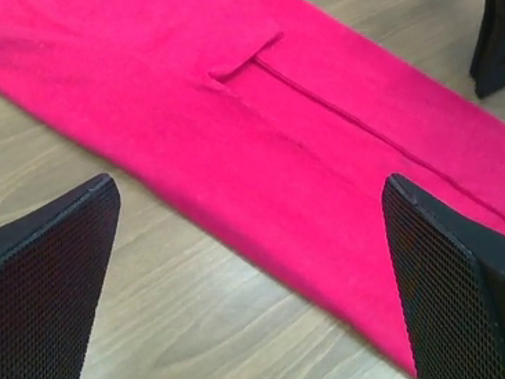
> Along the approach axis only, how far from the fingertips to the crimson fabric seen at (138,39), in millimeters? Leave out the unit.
262
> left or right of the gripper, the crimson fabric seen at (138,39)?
left
